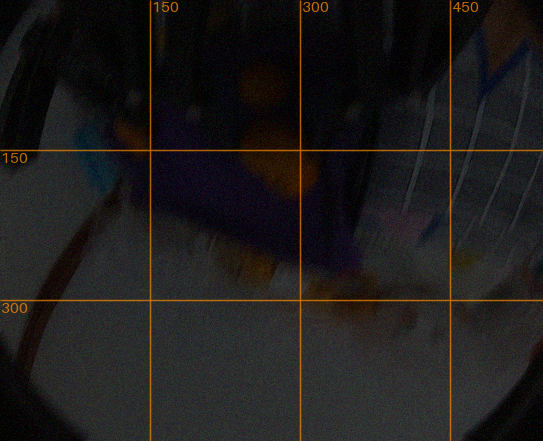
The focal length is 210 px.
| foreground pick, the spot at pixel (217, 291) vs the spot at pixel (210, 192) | spot at pixel (210, 192) |
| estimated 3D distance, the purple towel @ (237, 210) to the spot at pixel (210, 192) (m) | 0.04 |
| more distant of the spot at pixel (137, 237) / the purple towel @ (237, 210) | spot at pixel (137, 237) |
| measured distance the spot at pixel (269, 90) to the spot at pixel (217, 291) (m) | 0.32 |
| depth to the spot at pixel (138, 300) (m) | 0.38 |
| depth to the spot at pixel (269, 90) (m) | 0.11 |
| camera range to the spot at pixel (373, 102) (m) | 0.07 |
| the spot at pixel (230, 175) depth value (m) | 0.22 |
